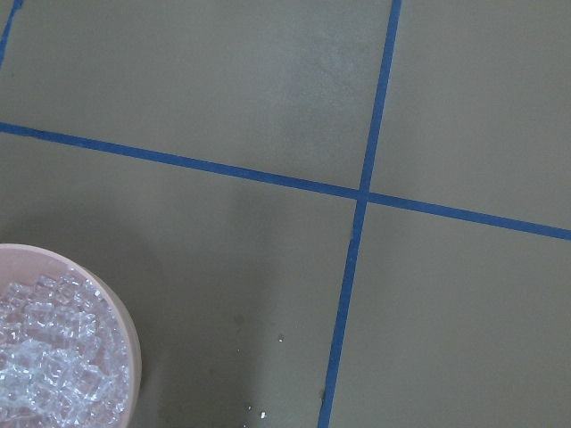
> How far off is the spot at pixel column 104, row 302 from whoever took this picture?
Roughly 35.5 cm.
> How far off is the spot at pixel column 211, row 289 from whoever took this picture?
Roughly 39.8 cm.
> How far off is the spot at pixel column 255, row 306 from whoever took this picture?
Roughly 39.6 cm.
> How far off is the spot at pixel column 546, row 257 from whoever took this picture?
Roughly 40.4 cm.
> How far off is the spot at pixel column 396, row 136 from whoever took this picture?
Roughly 42.3 cm.
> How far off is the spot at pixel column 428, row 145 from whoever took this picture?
Roughly 42.2 cm.
